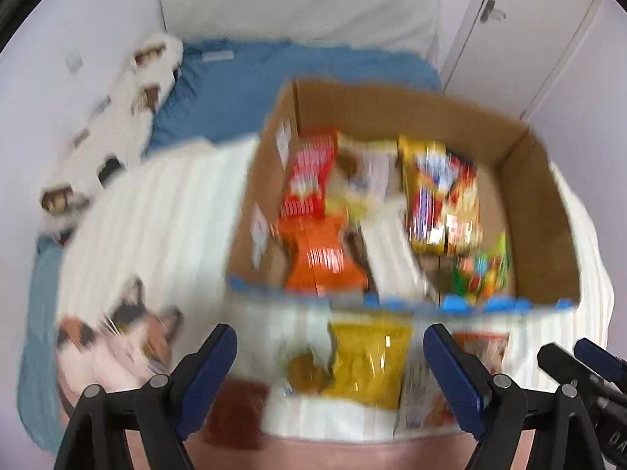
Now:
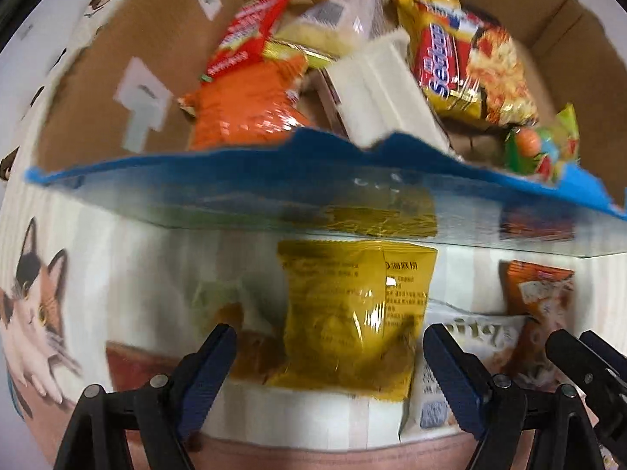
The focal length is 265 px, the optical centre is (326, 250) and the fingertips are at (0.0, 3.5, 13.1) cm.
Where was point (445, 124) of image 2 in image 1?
[423, 256]
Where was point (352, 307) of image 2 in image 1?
[369, 354]
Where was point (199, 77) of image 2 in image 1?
[279, 210]
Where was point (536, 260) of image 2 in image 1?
[478, 329]
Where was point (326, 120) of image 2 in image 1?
[358, 257]
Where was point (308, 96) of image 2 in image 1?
[349, 240]
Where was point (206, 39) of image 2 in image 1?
[282, 181]
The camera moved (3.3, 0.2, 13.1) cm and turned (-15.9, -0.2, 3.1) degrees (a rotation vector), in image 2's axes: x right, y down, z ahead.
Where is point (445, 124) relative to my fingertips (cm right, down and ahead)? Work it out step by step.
Same point in image 1: (423, 256)
Lens distortion: too large to triangulate
Estimated depth ≈ 14.1 cm
Right of the camera ≈ 7.5 cm
Down from the camera ≈ -7.9 cm
From the fingertips = (right, down, depth) − fingertips = (7.5, -7.9, 14.1) − (0.0, 3.5, 13.1) = (7.5, -11.4, 1.0) cm
Between the fingers? no
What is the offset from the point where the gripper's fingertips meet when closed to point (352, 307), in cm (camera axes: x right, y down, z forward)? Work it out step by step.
Same point in image 1: (369, 354)
Lens distortion: too large to triangulate
Estimated depth ≈ 12.4 cm
Right of the camera = (x − centre x) × depth / focal length = (352 − 326) × 12.4 / 265 = 1.2 cm
Down from the camera = (y − centre y) × depth / focal length = (307 − 250) × 12.4 / 265 = 2.7 cm
From the fingertips = (right, down, depth) − fingertips = (1.2, 2.7, 12.4) − (0.0, 3.5, 13.1) = (1.2, -0.8, -0.7) cm
Between the fingers? yes
